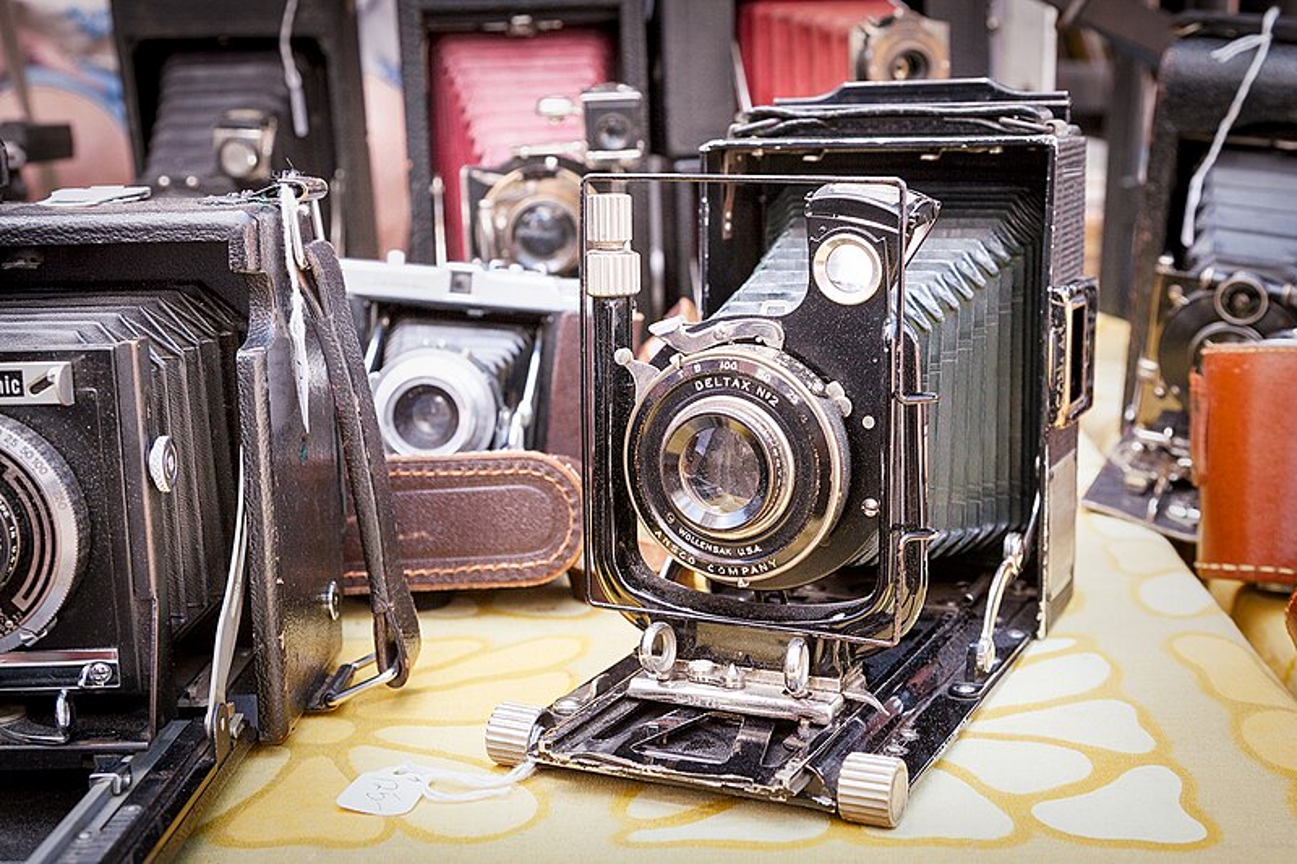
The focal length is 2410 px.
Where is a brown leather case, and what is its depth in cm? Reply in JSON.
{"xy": [479, 521], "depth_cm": 67.9}
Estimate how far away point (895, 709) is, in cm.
57.5
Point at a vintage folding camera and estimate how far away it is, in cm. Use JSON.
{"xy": [830, 451], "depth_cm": 55.2}
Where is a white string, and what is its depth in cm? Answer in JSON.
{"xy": [295, 302], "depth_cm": 59.1}
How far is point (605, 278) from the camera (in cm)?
57.4
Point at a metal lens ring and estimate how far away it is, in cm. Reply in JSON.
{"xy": [736, 464], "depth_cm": 56.0}
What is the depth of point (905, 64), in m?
0.912
